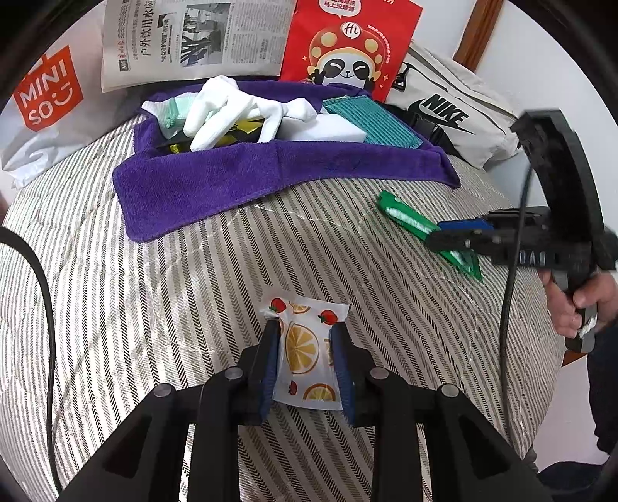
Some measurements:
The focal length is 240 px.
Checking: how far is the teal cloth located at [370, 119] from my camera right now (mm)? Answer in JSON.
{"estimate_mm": 252}
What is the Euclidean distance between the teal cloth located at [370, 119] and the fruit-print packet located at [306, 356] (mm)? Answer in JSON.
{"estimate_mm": 283}
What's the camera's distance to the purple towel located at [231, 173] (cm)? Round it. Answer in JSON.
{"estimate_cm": 15}
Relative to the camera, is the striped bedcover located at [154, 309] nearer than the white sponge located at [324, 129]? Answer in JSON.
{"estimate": true}
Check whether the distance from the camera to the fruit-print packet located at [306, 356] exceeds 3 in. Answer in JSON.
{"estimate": true}
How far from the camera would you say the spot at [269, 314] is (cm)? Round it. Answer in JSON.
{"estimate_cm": 13}
